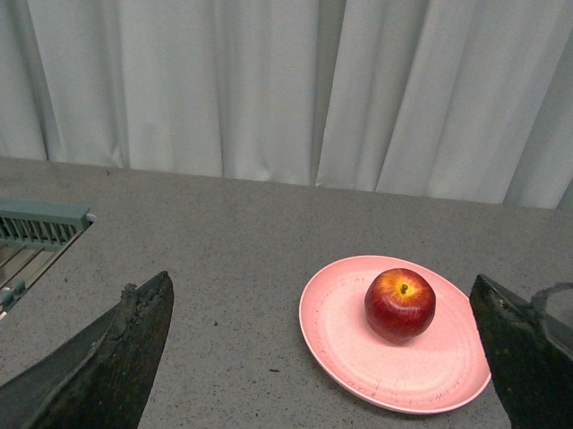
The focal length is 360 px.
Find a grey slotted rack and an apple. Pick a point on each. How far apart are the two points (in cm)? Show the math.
Grey slotted rack: pixel (38, 230), depth ≈ 64.7 cm
Apple: pixel (400, 298), depth ≈ 39.2 cm
Gap in the image plane ≈ 58.2 cm
Depth gap = 64.7 - 39.2 = 25.5 cm
Total distance = sqrt(gap in the image plane^2 + depth gap^2) = sqrt(58.2^2 + 25.5^2) = 63.5 cm
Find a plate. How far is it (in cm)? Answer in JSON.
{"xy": [432, 374], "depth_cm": 39.1}
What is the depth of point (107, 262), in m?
0.524
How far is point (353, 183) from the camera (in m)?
0.741
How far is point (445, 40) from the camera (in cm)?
56.9
